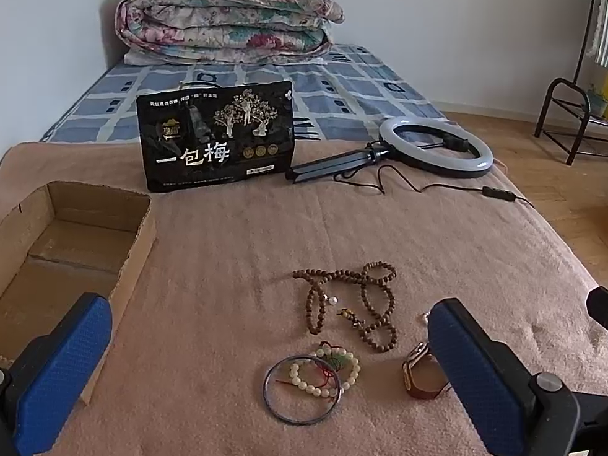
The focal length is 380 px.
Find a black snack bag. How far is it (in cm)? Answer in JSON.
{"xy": [217, 143], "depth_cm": 56.8}
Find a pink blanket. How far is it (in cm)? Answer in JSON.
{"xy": [204, 450], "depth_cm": 26.1}
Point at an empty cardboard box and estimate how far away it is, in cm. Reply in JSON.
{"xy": [49, 273], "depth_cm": 39.7}
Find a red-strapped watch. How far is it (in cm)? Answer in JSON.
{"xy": [420, 372], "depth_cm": 32.7}
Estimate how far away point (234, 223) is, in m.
0.516
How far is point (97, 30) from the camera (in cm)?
104.3
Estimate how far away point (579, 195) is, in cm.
126.4
